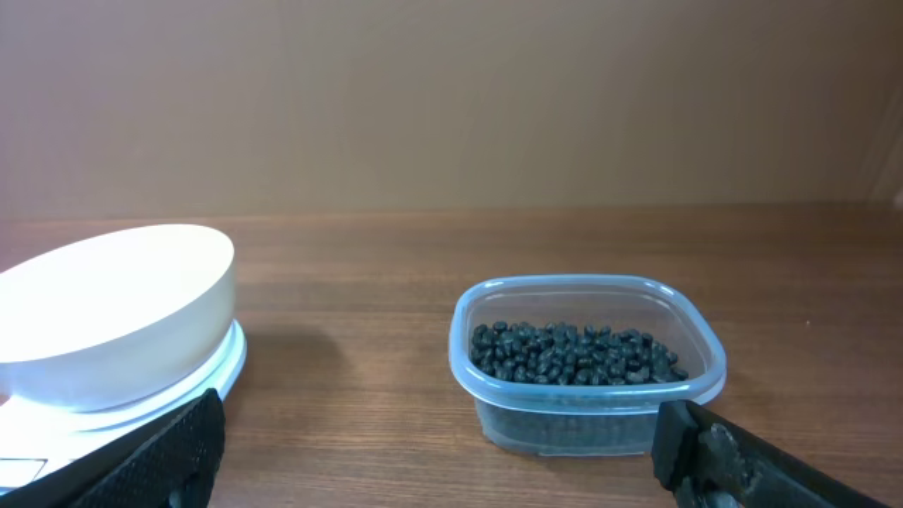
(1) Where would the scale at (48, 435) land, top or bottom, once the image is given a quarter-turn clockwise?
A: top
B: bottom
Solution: A
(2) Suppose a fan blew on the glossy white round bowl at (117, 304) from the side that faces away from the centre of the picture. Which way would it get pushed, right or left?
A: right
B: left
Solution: A
